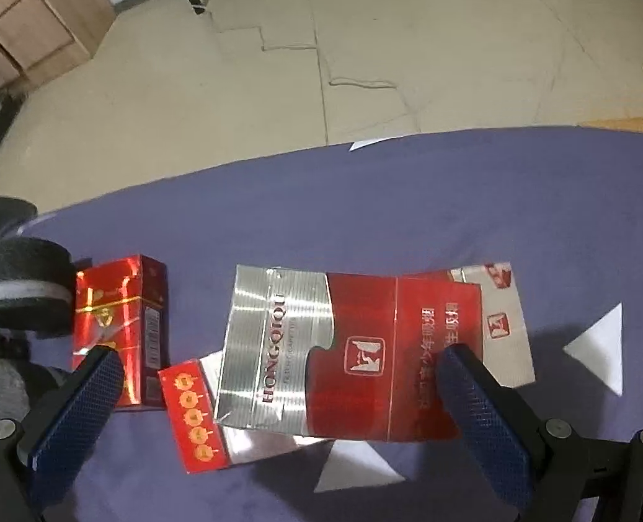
**how far away is point (150, 114) from the camera in this shot
Answer in millimeters. No need to be exact. Leave out the unit.**
1099

**What's the depth to point (180, 306) (millimeters)? No need to be exact. Leave out the unit.**
291

**Point (180, 306) and point (572, 287): distance (millimeters)? No need to be exact. Leave out the unit.**
291

**Point (77, 32) is how far from the camera (millimeters)? No need to be exact. Leave out the unit.**
1220

**Give me the depth of point (51, 296). Answer in millimeters. No need to be exact. Leave out the unit.**
263

**Work out how far point (572, 287) is from the camera's viewpoint. Answer in millimeters. No need to be exact. Leave out the unit.**
218

